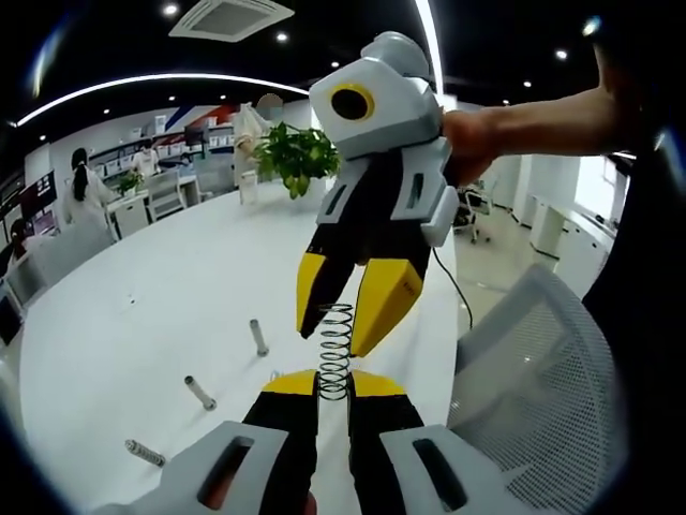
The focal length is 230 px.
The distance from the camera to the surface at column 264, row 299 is 37.5 cm.
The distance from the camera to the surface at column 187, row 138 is 275.7 cm.
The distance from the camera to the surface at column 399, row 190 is 13.0 cm.
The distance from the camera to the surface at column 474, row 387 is 23.4 cm.
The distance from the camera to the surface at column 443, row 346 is 28.8 cm.
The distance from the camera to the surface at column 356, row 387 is 8.8 cm.
